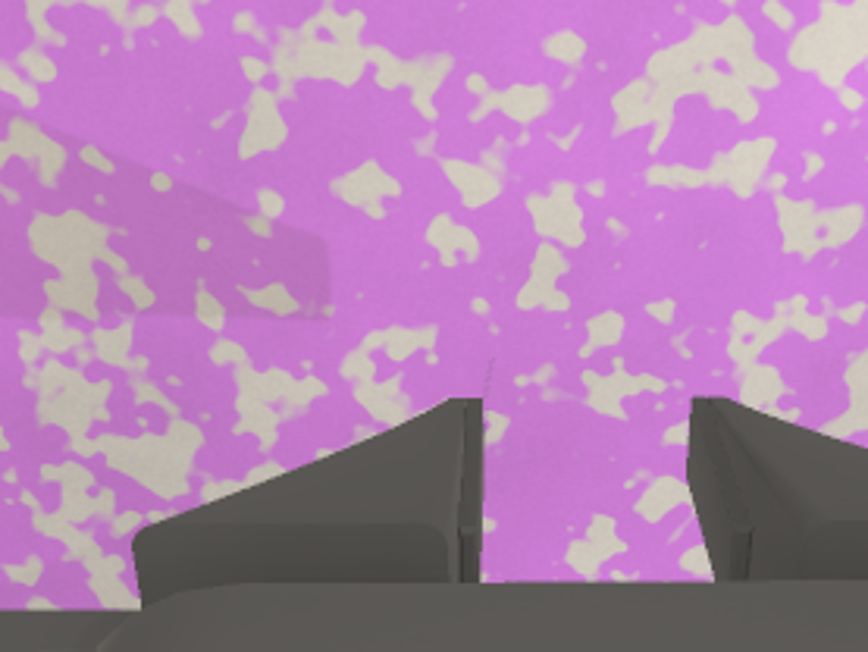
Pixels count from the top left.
<question>What's the approach-axis offset to pixel (305,402) from the fingertips?</question>
<answer>About 28 millimeters.</answer>
<question>40 millimeters forward along the gripper axis — would that still leave it short of pixel (493,528)? (yes/no)</question>
<answer>No.</answer>
<question>How far does pixel (292,29) sit from the gripper fingertips?</question>
<answer>About 66 millimeters.</answer>
<question>I'm aiming for pixel (305,402): left or right from here?</question>
<answer>Left.</answer>
